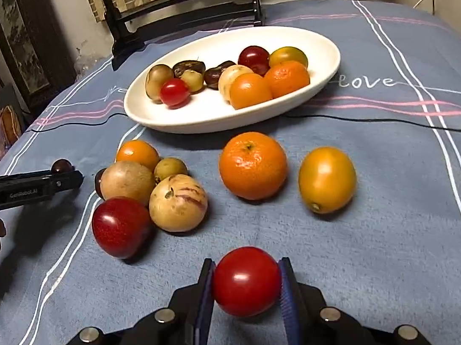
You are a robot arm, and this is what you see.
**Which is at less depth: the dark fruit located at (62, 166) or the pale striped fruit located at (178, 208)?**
the pale striped fruit

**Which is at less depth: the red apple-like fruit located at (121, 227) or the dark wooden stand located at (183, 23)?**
the red apple-like fruit

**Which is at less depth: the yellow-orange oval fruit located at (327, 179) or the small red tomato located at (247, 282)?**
the small red tomato

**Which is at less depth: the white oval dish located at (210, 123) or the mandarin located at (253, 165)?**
the mandarin

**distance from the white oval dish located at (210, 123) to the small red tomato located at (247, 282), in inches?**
5.3in

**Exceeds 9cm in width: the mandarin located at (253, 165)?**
no

